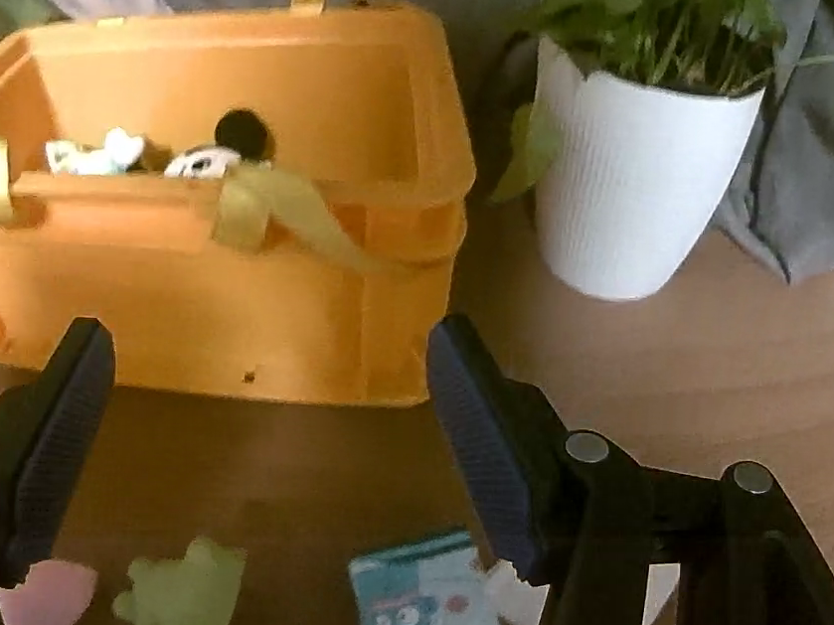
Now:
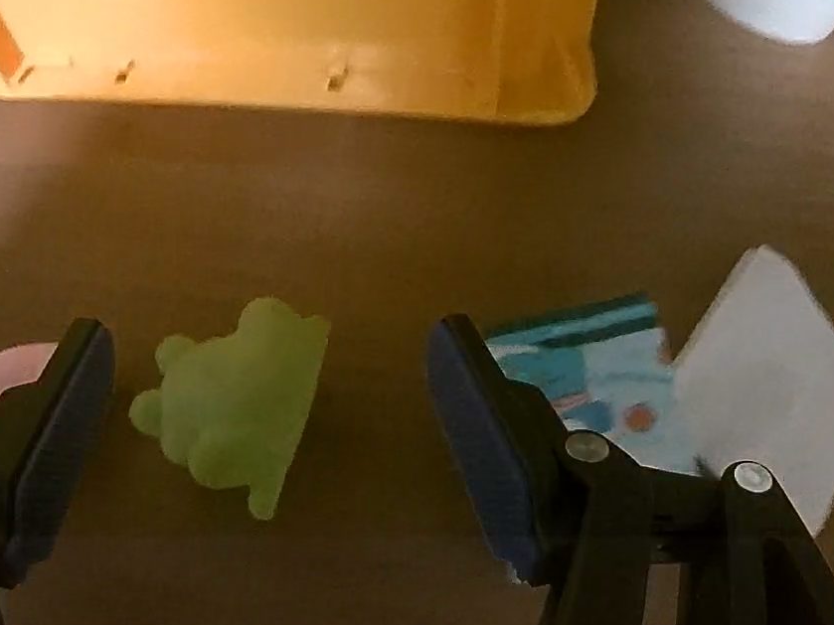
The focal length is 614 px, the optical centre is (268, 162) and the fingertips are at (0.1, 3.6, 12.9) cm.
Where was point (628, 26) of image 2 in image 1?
[487, 308]
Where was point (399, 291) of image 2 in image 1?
[293, 526]
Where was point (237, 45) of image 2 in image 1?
[175, 348]
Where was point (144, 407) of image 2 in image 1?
[122, 603]
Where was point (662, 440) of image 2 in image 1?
[474, 616]
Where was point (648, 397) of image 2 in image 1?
[463, 592]
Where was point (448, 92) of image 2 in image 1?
[330, 387]
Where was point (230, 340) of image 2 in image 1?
[178, 563]
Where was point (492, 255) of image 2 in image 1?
[360, 500]
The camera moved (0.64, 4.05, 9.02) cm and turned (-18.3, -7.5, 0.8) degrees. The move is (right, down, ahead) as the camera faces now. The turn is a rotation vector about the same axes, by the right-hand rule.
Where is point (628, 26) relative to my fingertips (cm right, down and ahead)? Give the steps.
In image 1: (487, 308)
Lens distortion: too large to triangulate
Depth by eye ~ 24.2 cm
Right of the camera ~ 16.6 cm
Down from the camera ~ -6.3 cm
From the fingertips = (right, down, depth) - fingertips = (16.6, -6.3, 24.2) - (0.1, 3.6, 12.9) = (16.5, -9.9, 11.3) cm
Between the fingers? no
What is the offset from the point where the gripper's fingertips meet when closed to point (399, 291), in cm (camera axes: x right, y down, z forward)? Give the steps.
In image 1: (293, 526)
Lens distortion: large, but it mostly cancels out here
Without the rotation = (293, 526) rotated by (18.3, 7.5, -0.8) degrees = (370, 298)
Shift in x = 370 - 399 = -29 px
Pixels from centre = 370 - 268 = 102 px
Depth = (focal length * move right - pixels from centre * move ahead) / shift = (614 * 0.64 - 102 * 9.02) / (-29) = (392.96 - 920.04) / (-29) = -527.08 / (-29) = 18.2 cm
Right of the camera = (x - centre x) * depth / focal length = (399 - 268) * 18.2 / 614 = 3.9 cm
Down from the camera = (y - centre y) * depth / focal length = (291 - 162) * 18.2 / 614 = 3.8 cm
From the fingertips = (right, down, depth) - fingertips = (3.9, 3.8, 18.2) - (0.1, 3.6, 12.9) = (3.8, 0.2, 5.3) cm
Between the fingers? no
